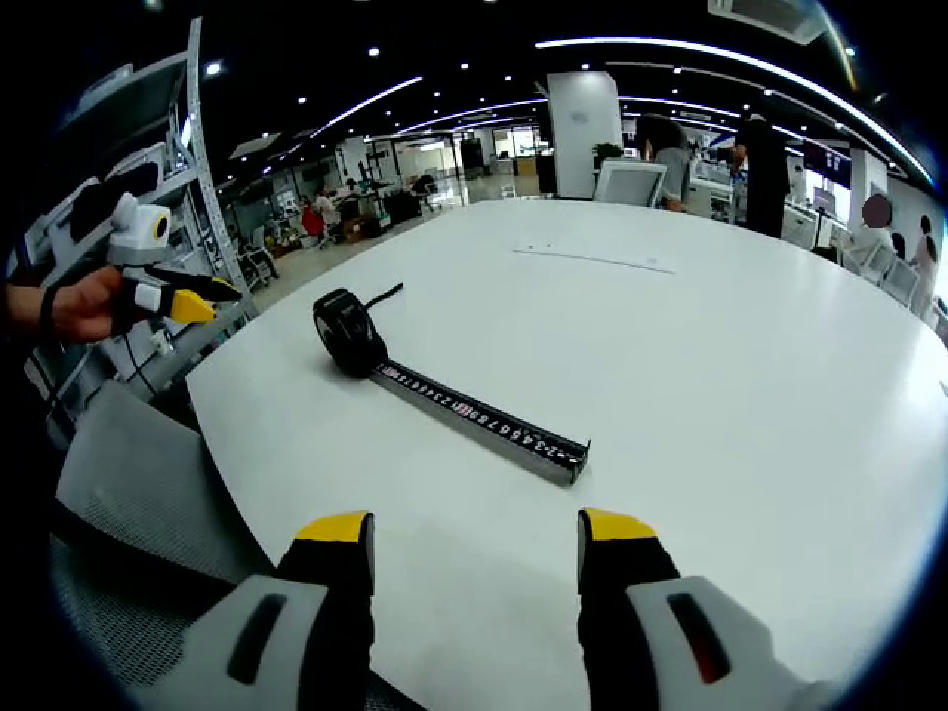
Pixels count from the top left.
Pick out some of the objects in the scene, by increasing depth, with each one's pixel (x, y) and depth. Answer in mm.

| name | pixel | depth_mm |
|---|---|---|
| black tape measure | [344, 323] | 295 |
| white office chair | [619, 181] | 968 |
| green potted plant | [606, 150] | 2847 |

